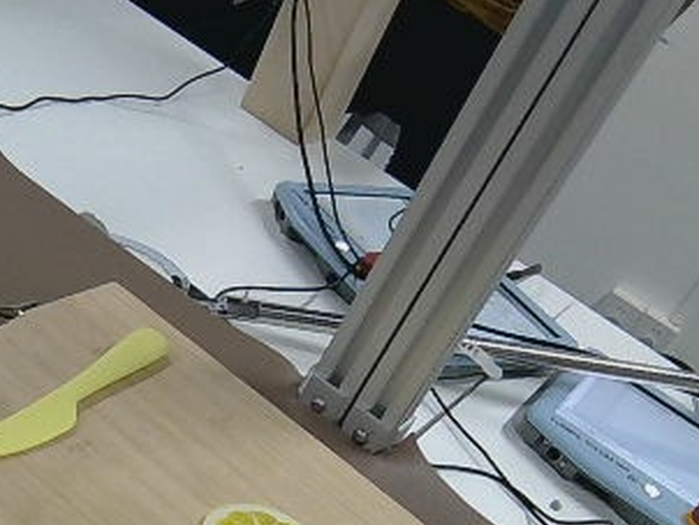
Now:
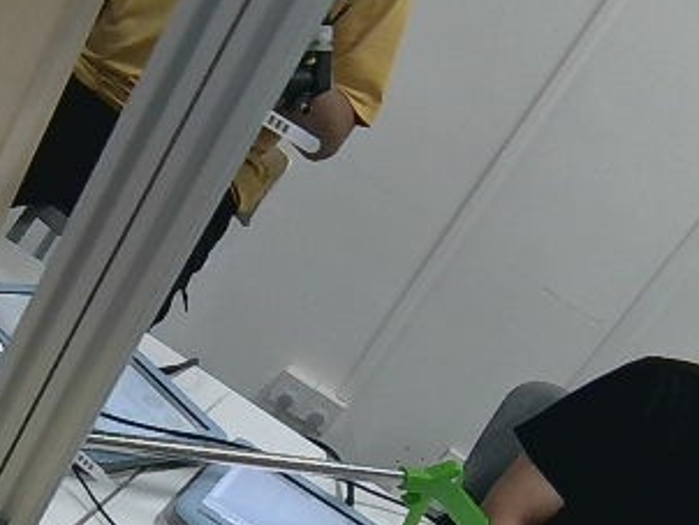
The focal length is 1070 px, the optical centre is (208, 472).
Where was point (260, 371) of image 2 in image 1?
[590, 288]
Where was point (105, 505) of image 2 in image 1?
[452, 409]
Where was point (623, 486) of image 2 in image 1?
out of view
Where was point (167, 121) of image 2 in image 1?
out of view
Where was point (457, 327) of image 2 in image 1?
out of view
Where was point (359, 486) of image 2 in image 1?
out of view
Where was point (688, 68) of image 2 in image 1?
out of view
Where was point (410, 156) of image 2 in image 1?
out of view
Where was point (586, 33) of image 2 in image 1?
out of view
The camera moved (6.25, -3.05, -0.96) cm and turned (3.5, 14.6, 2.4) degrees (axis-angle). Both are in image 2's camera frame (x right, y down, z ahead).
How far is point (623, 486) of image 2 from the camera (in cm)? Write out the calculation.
In image 1: out of view, so can't triangulate
Depth by eye ≈ 148.1 cm
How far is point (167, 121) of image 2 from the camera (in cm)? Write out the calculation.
In image 1: out of view, so can't triangulate
Depth by eye ≈ 53.4 cm
